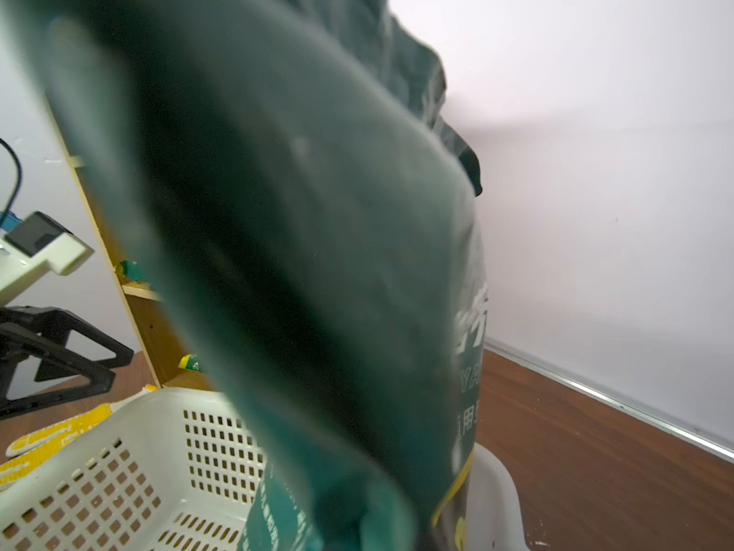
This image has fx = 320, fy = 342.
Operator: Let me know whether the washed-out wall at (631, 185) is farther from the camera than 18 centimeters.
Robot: yes
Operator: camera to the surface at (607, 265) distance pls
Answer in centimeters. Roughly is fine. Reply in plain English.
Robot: The camera sees the surface at (607, 265) at a depth of 37 centimeters.
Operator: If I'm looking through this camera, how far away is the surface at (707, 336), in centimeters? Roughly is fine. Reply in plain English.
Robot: Relative to the camera, the surface at (707, 336) sits at a depth of 32 centimeters.
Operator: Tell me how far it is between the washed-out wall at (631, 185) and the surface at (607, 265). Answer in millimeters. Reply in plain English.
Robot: Taking depth into account, the washed-out wall at (631, 185) and the surface at (607, 265) are 86 millimeters apart.
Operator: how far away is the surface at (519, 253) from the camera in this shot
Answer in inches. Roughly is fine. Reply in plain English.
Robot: The depth of the surface at (519, 253) is 18 inches.
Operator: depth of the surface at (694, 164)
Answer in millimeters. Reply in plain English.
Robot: From where the picture was taken, the surface at (694, 164) is about 291 millimeters away.
